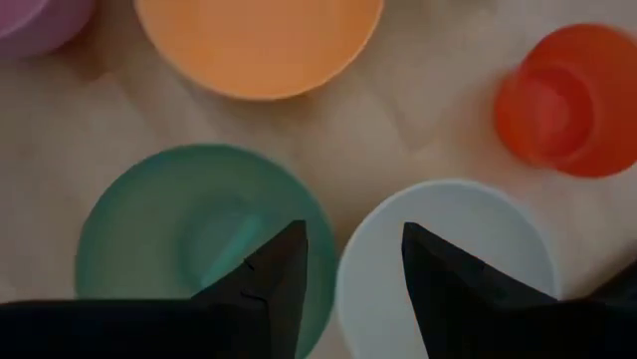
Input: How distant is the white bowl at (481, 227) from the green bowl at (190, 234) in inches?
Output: About 9.2 inches.
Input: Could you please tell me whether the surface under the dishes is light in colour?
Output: Yes, it is light.
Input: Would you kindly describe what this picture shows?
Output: A blurry view from above shows colourful dishes, including green, white and orange round ones and a red cup, on a pale surface, with dark gripper fingers at the bottom edge.
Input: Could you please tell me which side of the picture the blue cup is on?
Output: The cup is actually orange-red rather than blue, and it is on the right side.
